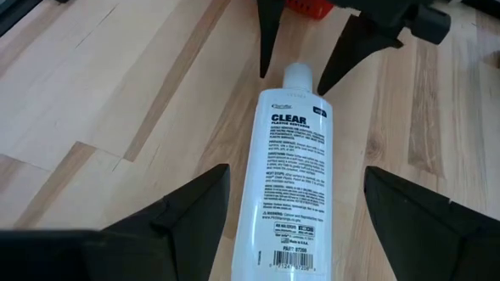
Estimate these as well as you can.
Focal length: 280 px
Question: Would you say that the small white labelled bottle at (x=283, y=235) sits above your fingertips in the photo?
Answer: no

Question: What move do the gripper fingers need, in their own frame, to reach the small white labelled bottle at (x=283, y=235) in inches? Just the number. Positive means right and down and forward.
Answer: -0.1, 2.8, 1.9

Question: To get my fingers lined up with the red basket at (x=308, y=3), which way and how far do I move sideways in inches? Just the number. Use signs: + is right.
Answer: 1.1

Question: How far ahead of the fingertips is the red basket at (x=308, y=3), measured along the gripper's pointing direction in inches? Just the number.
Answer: 9.1

